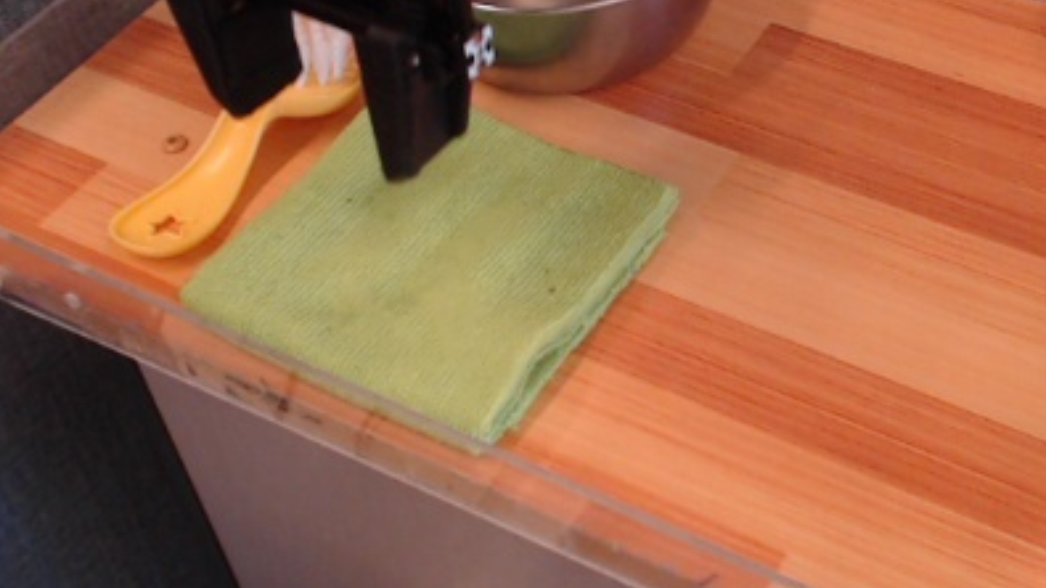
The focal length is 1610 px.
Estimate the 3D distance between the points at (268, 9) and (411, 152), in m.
0.065
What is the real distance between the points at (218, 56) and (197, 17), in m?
0.013
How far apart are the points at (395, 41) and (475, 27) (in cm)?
1.9
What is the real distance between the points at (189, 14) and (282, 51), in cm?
3.4
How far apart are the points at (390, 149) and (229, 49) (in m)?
0.056
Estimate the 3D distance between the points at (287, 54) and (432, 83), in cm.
7.3
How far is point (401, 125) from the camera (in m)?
0.397
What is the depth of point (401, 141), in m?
0.401
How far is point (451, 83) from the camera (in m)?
0.415
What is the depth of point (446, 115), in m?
0.420
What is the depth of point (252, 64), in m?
0.434
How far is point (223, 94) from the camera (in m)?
0.430
